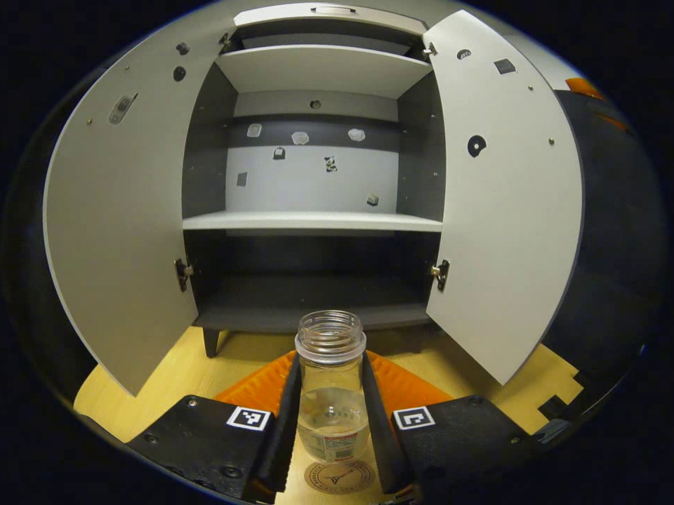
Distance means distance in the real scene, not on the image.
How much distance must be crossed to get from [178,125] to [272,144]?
325 mm

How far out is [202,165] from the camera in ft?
1.24

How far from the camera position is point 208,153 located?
0.39 m

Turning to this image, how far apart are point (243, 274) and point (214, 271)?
92 mm

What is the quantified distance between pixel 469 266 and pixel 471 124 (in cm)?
26.0

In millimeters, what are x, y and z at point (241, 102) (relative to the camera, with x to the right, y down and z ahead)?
(-276, -506, 474)

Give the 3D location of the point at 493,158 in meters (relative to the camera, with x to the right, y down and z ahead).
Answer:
(0.216, -0.147, 0.228)

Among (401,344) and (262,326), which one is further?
(401,344)

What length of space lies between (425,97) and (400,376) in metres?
0.59

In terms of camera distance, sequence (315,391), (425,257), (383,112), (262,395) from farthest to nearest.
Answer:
(383,112), (425,257), (315,391), (262,395)

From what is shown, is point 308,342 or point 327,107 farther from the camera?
point 327,107

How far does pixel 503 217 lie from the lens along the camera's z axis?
227mm

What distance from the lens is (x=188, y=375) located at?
31.0 centimetres

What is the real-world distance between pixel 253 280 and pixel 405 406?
48.5 centimetres

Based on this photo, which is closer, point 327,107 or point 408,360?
point 408,360

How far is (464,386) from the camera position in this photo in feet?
1.05

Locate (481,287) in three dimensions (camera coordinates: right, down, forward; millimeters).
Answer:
(204, 56, 264)

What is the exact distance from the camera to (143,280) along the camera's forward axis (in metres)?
0.20

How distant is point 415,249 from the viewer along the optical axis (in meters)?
0.48

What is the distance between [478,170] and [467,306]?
23.2 cm

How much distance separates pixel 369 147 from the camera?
0.56 m

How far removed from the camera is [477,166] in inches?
10.36

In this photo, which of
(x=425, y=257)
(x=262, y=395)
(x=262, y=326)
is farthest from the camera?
(x=425, y=257)
